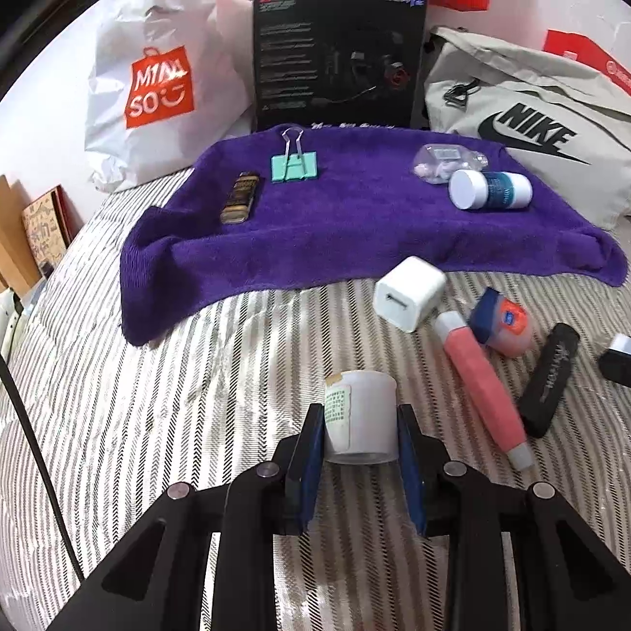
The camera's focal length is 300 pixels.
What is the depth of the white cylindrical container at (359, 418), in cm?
10.8
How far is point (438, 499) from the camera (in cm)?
6.8
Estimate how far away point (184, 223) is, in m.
0.163
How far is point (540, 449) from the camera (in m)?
0.119
